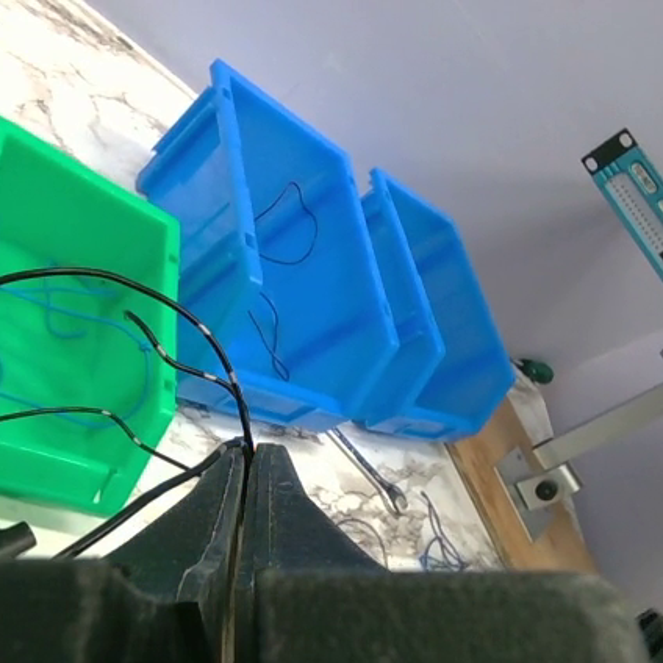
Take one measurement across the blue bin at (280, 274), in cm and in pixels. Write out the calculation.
Actual span ≈ 26.3 cm
Edges: (209, 86), (338, 423)
Apparent span = √((338 − 209)² + (423 − 86)²) = 361 px
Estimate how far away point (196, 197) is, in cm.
42.9
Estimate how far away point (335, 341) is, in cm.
48.8
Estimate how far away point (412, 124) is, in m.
0.67
